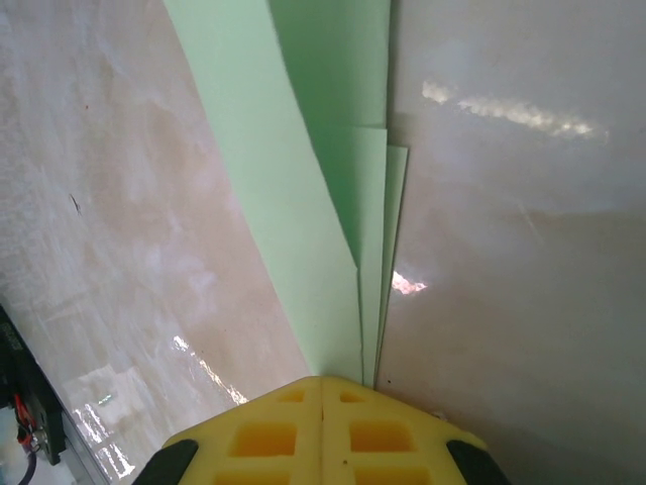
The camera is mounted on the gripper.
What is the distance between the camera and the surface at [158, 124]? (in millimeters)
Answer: 122 mm
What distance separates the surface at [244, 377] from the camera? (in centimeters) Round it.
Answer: 12 cm
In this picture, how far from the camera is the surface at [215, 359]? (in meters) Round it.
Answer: 0.13 m
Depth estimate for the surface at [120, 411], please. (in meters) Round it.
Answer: 0.20 m
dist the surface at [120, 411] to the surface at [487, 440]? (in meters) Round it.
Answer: 0.19 m
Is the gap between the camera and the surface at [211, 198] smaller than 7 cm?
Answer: no
